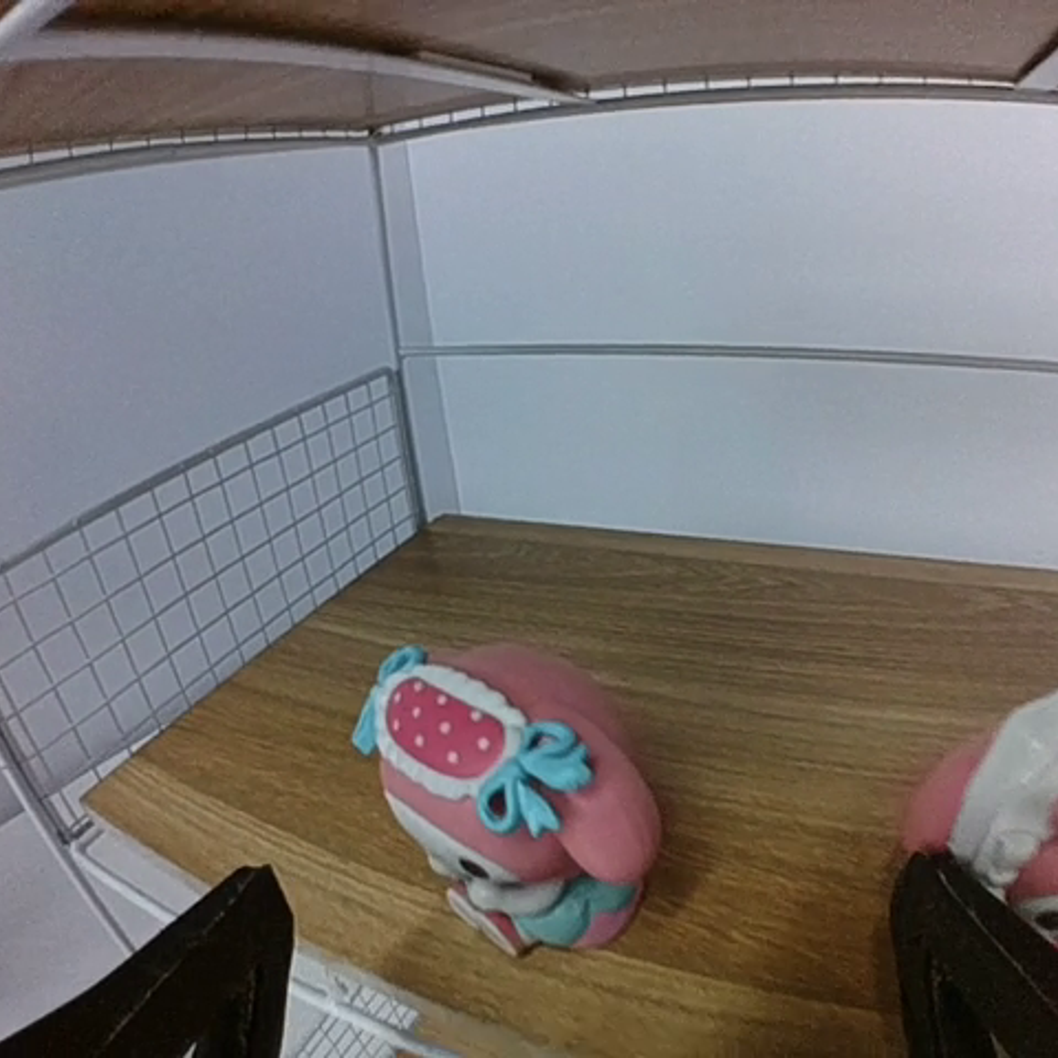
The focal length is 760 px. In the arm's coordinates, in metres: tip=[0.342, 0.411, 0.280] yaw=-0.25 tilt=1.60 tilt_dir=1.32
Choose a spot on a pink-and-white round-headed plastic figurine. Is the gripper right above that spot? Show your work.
Pink-and-white round-headed plastic figurine: pixel (508, 770)
Spot straight below the gripper: (607, 1032)
Gap right in the picture ≈ -0.010 m
Gap up in the picture ≈ 0.013 m
Picture right, in the arm's axes = (cos(yaw), sin(yaw)) = (cos(-0.25), sin(-0.25)) = (0.969, -0.247)
Picture up, in the arm's axes = (-sin(yaw), cos(yaw)) = (0.247, 0.969)
Move = gap right × picture right + gap up × picture up = -0.010 × (0.969, -0.247) + 0.013 × (0.247, 0.969) = (-0.006, 0.015) m
Target = tip + move = (0.342, 0.411) + (-0.006, 0.015) = (0.336, 0.426) m
Distance to move = √((-0.006)² + 0.015²) = 0.016 m
Lined up (within 0.02 m)? 0.016 < 0.02, so yes
